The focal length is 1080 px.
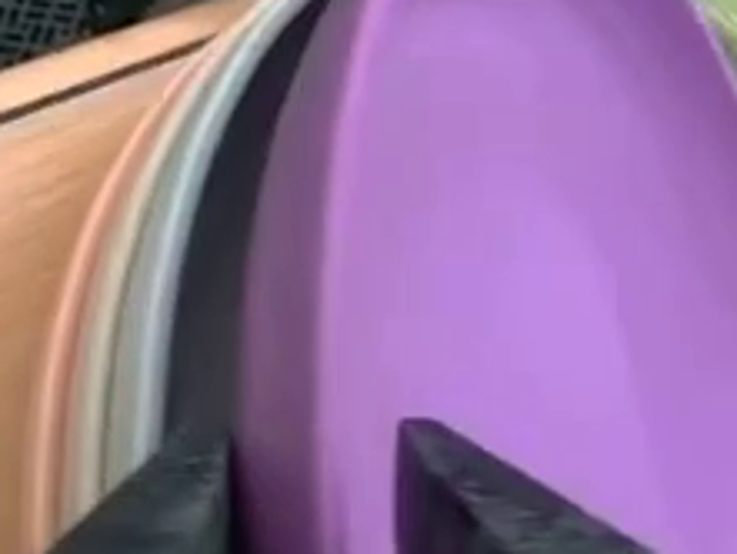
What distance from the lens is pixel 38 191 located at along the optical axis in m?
0.156

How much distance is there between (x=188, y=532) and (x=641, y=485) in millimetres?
145

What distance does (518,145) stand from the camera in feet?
0.632

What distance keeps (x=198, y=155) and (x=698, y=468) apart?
0.134 m

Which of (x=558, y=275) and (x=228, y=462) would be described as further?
(x=558, y=275)

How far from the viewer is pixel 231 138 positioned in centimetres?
13.0

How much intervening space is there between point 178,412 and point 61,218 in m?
0.056

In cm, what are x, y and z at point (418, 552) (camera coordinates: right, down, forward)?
(0.4, 2.4, 9.7)

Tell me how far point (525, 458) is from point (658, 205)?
0.069m

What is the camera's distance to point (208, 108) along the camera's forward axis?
0.132 m

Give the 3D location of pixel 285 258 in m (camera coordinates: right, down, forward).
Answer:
(-0.008, -0.002, 0.105)

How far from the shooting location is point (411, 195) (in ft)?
0.535

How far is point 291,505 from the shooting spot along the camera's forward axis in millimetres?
94

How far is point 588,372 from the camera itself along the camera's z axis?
0.661 feet

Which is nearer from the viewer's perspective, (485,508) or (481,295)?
(485,508)

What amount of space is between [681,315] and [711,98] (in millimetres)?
44

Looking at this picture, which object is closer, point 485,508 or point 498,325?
point 485,508

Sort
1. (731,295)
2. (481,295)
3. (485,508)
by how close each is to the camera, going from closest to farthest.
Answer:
(485,508)
(481,295)
(731,295)

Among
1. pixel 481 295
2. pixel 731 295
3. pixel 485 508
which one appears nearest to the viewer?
pixel 485 508

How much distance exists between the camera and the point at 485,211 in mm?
183

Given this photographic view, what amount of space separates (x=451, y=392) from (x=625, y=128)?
0.253 feet

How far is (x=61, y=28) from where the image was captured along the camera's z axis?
0.683 metres

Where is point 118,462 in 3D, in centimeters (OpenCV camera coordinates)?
(-2.7, 2.0, 11.2)
